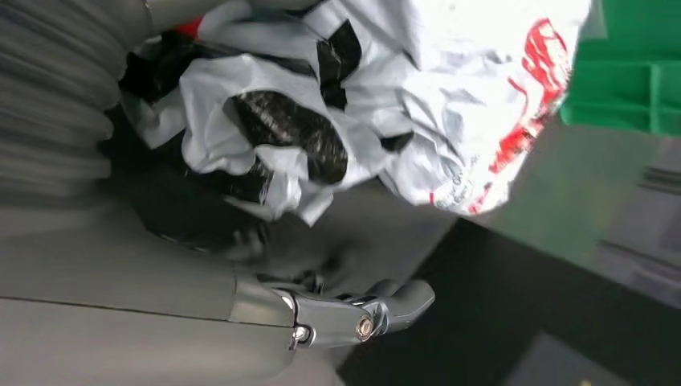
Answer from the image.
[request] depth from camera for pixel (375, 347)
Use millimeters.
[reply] 226mm
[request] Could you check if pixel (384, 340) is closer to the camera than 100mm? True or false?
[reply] false
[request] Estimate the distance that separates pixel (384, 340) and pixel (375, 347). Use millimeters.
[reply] 7mm
